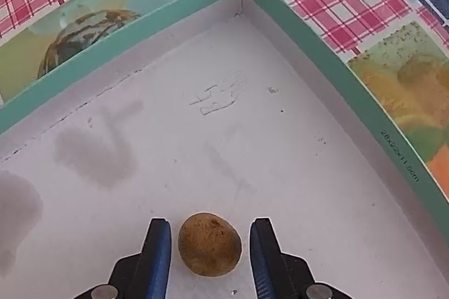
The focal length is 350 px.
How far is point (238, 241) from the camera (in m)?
0.122
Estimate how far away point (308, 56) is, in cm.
14.7
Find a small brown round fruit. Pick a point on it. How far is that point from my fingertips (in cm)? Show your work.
Where the fingertips would meet: at (210, 235), depth: about 12.9 cm
Small brown round fruit: at (210, 247), depth: about 11.7 cm
Ahead = object depth - fingertip depth = 11.7 - 12.9 = -1.2 cm
Right of the fingertips: about 0.0 cm
Down from the fingertips: about 0.1 cm
Distance = sqrt(ahead^2 + right^2 + down^2) = sqrt((-1.2)^2 + 0.0^2 + 0.1^2) = 1.2 cm
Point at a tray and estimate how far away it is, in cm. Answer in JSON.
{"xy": [223, 113], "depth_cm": 15.5}
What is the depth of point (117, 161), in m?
0.151
